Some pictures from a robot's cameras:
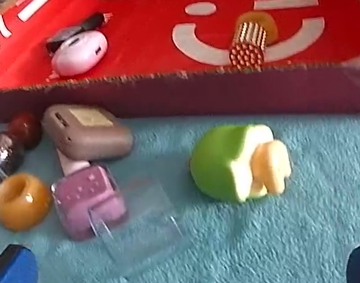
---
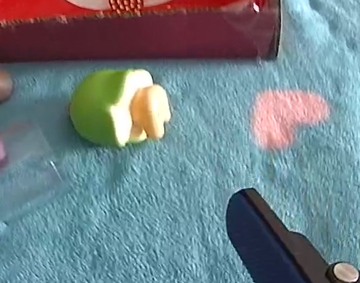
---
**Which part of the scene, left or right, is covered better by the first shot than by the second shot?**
left

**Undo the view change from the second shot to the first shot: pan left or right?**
right

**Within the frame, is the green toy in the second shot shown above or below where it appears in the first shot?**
above

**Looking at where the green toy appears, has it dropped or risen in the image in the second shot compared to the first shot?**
risen

